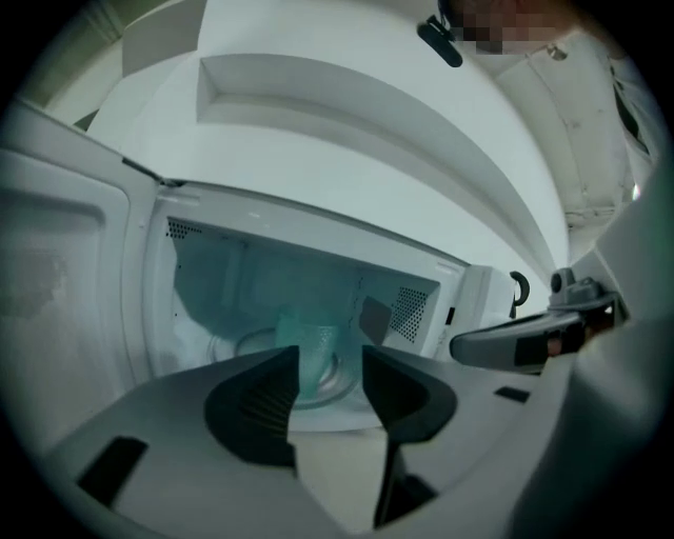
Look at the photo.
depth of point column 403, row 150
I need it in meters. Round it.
around 0.44 meters
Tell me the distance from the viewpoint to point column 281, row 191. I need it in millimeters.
around 367 millimeters
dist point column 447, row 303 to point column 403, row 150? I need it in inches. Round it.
around 21 inches
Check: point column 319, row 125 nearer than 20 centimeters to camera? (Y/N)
N
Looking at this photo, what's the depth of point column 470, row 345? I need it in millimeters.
around 91 millimeters
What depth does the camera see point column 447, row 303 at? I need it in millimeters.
around 161 millimeters
